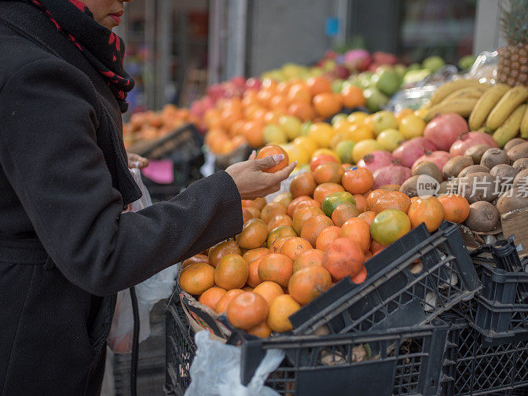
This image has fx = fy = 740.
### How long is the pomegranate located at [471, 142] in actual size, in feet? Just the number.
0.3

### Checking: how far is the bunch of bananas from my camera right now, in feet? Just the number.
6.0

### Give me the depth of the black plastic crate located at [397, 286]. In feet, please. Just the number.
4.0

